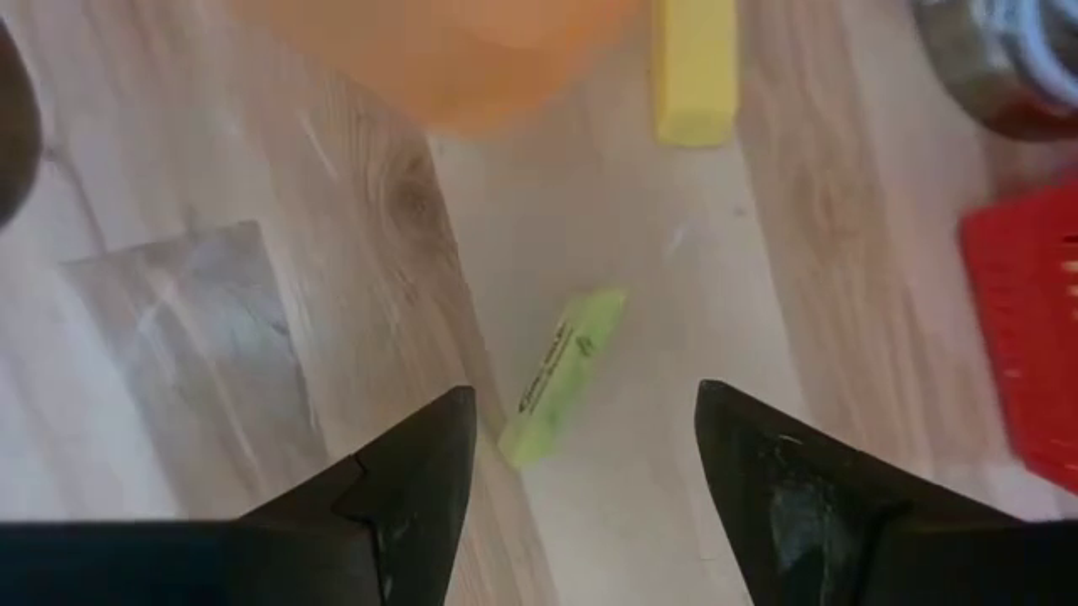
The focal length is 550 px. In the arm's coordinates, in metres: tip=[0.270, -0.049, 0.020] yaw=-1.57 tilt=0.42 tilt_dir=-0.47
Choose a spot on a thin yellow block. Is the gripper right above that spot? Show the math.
Thin yellow block: at (694, 51)
Going straight down, the gripper lands at: (554, 383)
Offset right in the image ~ 0.037 m
Offset up in the image ~ 0.089 m
Image right, in the arm's axes = (cos(yaw), sin(yaw)) = (cos(-1.57), sin(-1.57)) = (0.001, -1.000)
Image up, in the arm's axes = (-sin(yaw), cos(yaw)) = (1.000, 0.001)
Move = offset right * image right + offset up * image up = 0.037 * (0.001, -1.000) + 0.089 * (1.000, 0.001) = (0.089, -0.037) m
Target = tip + move = (0.270, -0.049) + (0.089, -0.037) = (0.359, -0.086) m
Length of the move = sqrt(0.089**2 + (-0.037)**2) = 0.096 m
Lined up (within 0.02 m)? 0.096 >= 0.02, so no
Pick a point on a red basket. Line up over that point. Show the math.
Red basket: at (1019, 234)
Going straight down, the gripper lands at: (554, 383)
Offset right in the image ~ 0.136 m
Offset up in the image ~ 0.042 m
Image right, in the arm's axes = (cos(yaw), sin(yaw)) = (cos(-1.57), sin(-1.57)) = (0.001, -1.000)
Image up, in the arm's axes = (-sin(yaw), cos(yaw)) = (1.000, 0.001)
Move = offset right * image right + offset up * image up = 0.136 * (0.001, -1.000) + 0.042 * (1.000, 0.001) = (0.042, -0.136) m
Target = tip + move = (0.270, -0.049) + (0.042, -0.136) = (0.312, -0.185) m
Length of the move = sqrt(0.042**2 + (-0.136)**2) = 0.142 m
Lined up before the move (within 0.02 m)? 0.142 >= 0.02, so no
